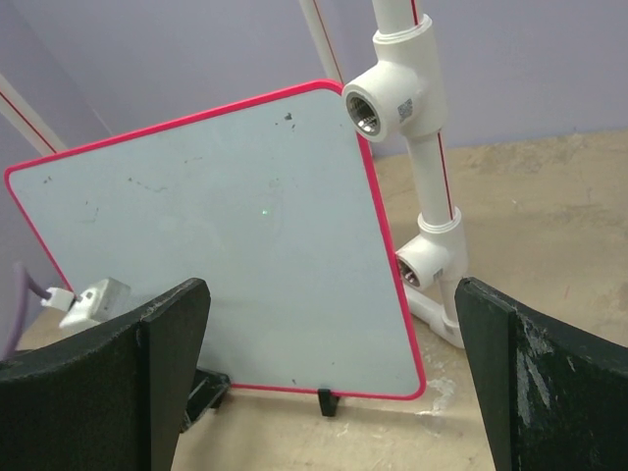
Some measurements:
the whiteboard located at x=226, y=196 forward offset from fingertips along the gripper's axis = 8 inches
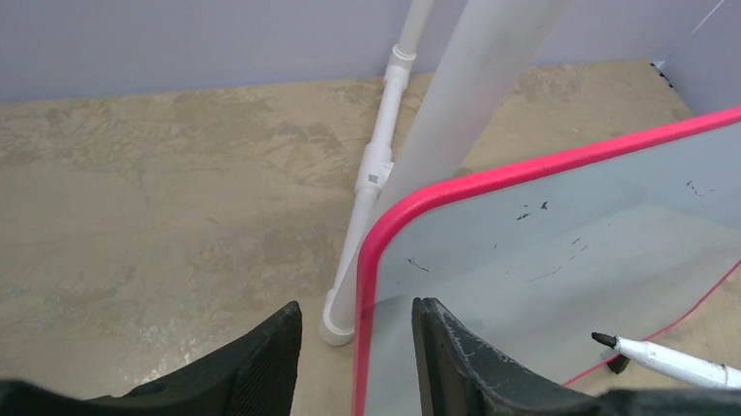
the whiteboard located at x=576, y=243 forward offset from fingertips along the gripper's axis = 2 inches
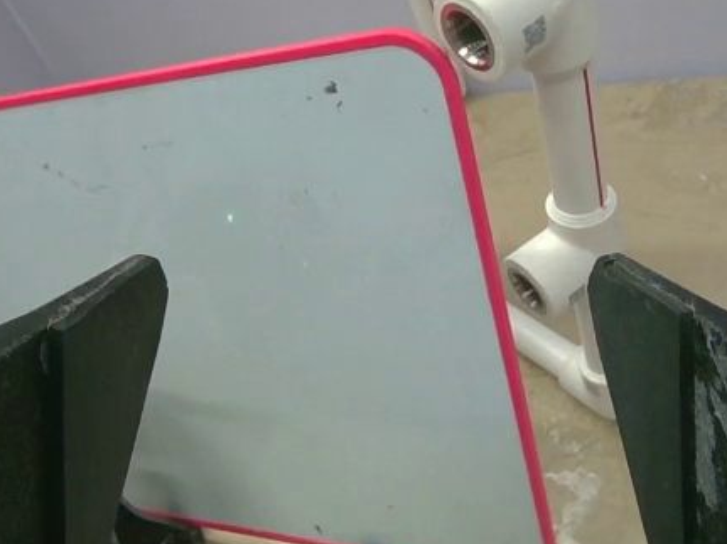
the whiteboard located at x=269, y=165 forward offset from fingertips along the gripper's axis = 6 inches
